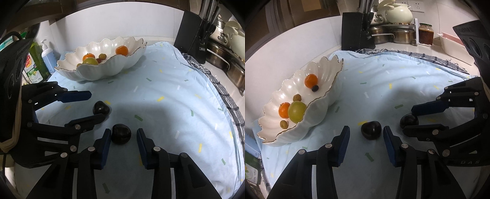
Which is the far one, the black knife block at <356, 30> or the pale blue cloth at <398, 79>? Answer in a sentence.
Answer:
Between the black knife block at <356, 30> and the pale blue cloth at <398, 79>, the one lying at greater depth is the black knife block.
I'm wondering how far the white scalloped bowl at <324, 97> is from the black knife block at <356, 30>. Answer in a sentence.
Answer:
The 3D distance between the black knife block at <356, 30> and the white scalloped bowl at <324, 97> comes to 0.377 m.
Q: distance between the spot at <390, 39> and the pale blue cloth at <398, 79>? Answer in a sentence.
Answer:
A string stretched from the spot at <390, 39> to the pale blue cloth at <398, 79> would measure 0.457 m.
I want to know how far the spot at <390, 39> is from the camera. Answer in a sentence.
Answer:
From the viewpoint of this photo, the spot at <390, 39> is 0.485 m away.
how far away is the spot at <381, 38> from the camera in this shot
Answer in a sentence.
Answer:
In this image, the depth of the spot at <381, 38> is roughly 0.458 m.
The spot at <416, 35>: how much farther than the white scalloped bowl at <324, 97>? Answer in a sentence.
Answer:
The depth gap between the white scalloped bowl at <324, 97> and the farther spot at <416, 35> is 0.222 m.
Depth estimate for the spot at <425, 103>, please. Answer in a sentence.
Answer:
In camera coordinates, the spot at <425, 103> has a depth of 0.116 m.
